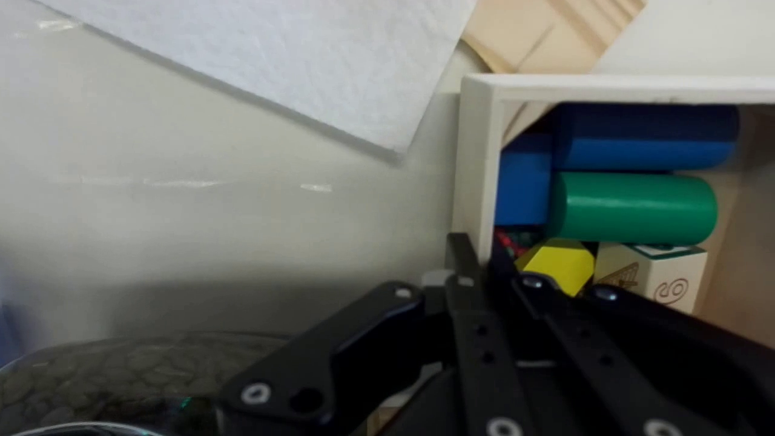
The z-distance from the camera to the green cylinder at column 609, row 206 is 16.8 centimetres.
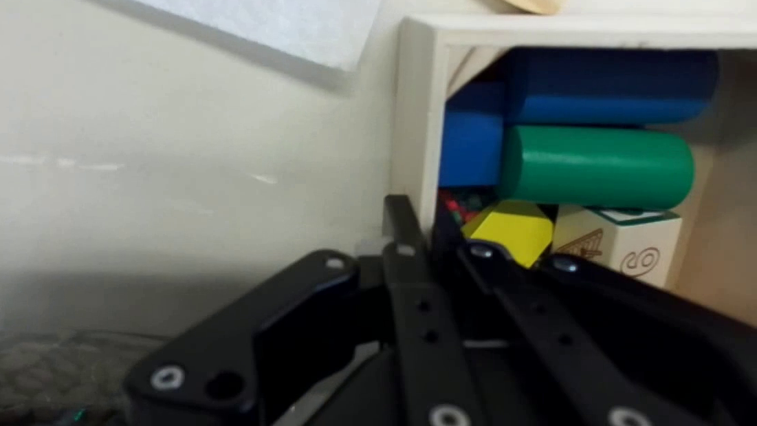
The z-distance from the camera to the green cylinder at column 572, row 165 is 16.2 centimetres.
